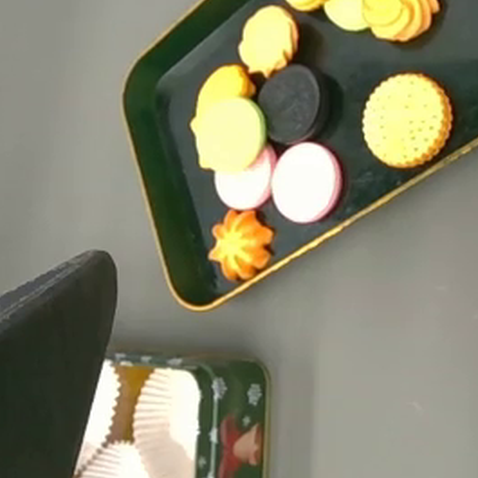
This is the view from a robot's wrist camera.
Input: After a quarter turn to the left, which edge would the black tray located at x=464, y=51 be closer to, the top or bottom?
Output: top
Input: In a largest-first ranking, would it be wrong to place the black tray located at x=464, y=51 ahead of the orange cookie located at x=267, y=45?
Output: no
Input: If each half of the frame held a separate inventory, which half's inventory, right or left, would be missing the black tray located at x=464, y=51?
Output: left
